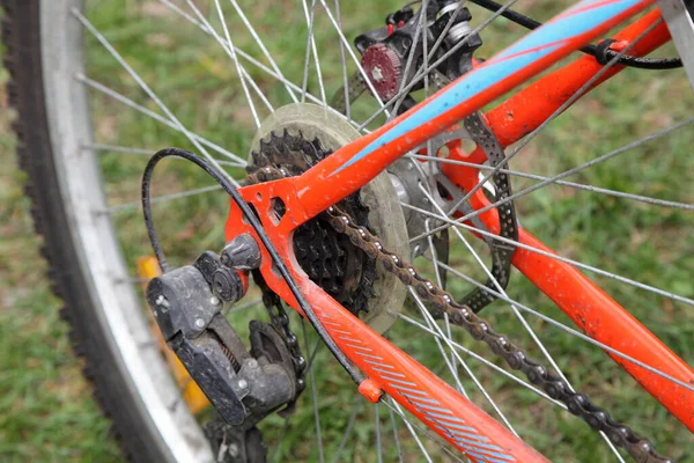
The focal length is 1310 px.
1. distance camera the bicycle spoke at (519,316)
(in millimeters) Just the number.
859
